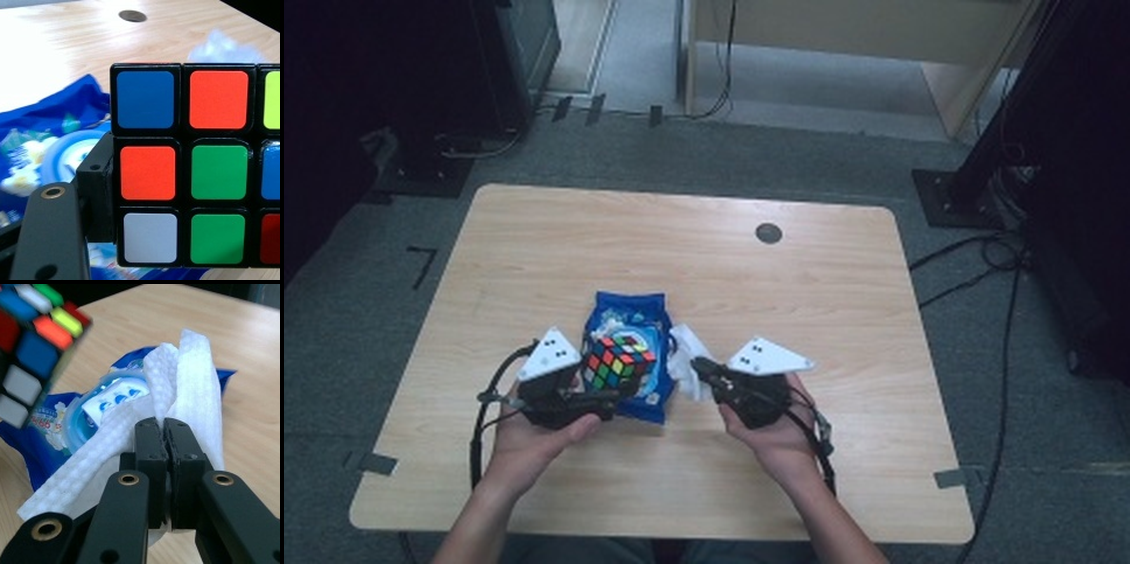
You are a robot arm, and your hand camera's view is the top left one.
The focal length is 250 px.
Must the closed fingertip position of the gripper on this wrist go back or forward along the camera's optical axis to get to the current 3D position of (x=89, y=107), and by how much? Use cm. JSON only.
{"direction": "forward", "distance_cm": 13.8}

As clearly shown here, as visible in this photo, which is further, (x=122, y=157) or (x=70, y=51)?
(x=70, y=51)

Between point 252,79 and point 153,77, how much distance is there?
26 mm

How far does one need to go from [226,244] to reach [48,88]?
0.278 m

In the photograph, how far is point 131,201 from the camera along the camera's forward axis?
2.83 inches

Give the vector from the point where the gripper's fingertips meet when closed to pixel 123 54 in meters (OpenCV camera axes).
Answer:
(-0.050, -0.122, 0.254)

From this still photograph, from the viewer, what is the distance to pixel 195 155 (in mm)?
66

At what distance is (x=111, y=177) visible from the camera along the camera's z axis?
72mm

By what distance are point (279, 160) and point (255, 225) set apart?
0.019 meters

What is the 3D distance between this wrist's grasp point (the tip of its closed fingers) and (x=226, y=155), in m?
0.045

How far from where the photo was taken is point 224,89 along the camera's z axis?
6.3cm

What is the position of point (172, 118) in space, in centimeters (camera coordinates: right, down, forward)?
(0.9, -0.6, 6.7)

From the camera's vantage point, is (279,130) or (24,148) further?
(24,148)

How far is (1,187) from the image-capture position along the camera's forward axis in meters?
0.179

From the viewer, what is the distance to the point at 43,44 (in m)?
0.359

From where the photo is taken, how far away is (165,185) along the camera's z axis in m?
0.069

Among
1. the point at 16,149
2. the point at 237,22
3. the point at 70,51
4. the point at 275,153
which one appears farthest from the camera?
the point at 237,22

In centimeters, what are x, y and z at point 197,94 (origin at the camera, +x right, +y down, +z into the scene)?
(1.5, -1.2, 6.4)

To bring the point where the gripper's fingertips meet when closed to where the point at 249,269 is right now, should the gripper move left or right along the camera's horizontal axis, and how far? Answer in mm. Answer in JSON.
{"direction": "right", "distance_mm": 54}

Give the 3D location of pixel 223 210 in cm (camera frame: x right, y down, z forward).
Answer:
(2.2, 1.9, 6.6)

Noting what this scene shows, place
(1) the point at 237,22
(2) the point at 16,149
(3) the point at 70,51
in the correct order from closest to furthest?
1. (2) the point at 16,149
2. (3) the point at 70,51
3. (1) the point at 237,22

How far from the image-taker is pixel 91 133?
210 mm

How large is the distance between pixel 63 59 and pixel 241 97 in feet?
1.036

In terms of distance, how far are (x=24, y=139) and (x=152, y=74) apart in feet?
0.557

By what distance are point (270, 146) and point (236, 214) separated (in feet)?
0.066

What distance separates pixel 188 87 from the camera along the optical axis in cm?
6.5
